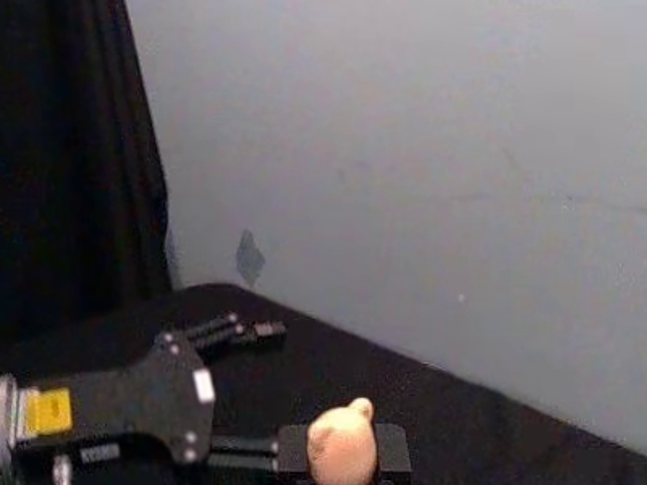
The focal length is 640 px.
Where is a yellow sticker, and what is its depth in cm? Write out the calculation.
Pixel: (47, 411)
Endpoints: (25, 414), (70, 410)
Size in pixels = √((70 - 25)² + (414 - 410)²) = 45 px
Actual size ≈ 2.1 cm
Depth = focal length × actual size / size in pixels = 640 × 2.1 / 45 = 29.9 cm
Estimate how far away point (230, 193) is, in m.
0.804
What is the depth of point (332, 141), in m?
0.631
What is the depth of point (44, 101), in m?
0.897
